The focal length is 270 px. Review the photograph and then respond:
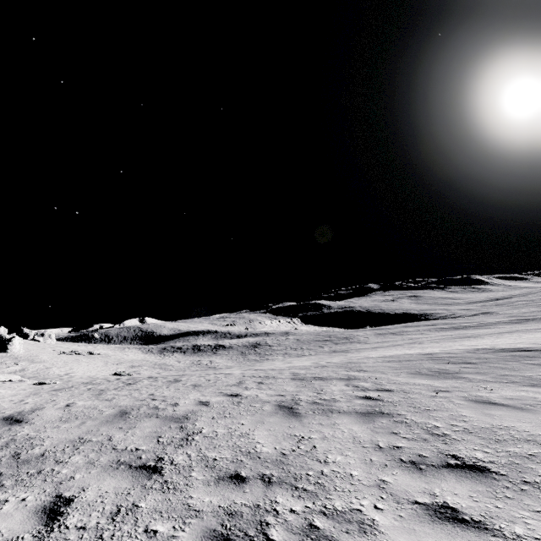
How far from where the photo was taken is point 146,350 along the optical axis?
63.7m

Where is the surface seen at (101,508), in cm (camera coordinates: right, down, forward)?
(-187, 263, 298)

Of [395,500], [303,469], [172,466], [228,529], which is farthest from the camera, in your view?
[172,466]

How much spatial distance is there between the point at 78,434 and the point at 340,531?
219 inches

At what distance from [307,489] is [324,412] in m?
2.76

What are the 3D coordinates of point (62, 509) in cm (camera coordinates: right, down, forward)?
(-232, 266, 302)

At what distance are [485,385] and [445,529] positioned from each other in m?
6.62

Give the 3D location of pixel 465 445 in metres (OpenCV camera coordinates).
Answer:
(2.71, 2.43, 3.77)

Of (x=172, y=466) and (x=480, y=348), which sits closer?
(x=172, y=466)

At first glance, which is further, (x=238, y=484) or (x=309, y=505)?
(x=238, y=484)

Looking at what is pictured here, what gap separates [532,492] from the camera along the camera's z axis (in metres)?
2.70

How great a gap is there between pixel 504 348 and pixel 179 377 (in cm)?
1703

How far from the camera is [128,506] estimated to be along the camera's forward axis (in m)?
2.98

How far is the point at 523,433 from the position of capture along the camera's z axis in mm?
3934

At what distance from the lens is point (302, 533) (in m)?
2.38

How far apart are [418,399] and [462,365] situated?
5814 mm

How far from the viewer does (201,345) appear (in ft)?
215

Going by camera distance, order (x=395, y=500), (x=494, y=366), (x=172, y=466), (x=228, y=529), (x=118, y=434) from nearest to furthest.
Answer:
(x=228, y=529)
(x=395, y=500)
(x=172, y=466)
(x=118, y=434)
(x=494, y=366)

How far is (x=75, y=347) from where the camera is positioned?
56250 millimetres

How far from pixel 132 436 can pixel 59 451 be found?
1.12m

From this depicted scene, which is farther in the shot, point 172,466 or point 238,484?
point 172,466

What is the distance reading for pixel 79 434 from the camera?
5477 millimetres

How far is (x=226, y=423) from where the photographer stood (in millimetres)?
5422
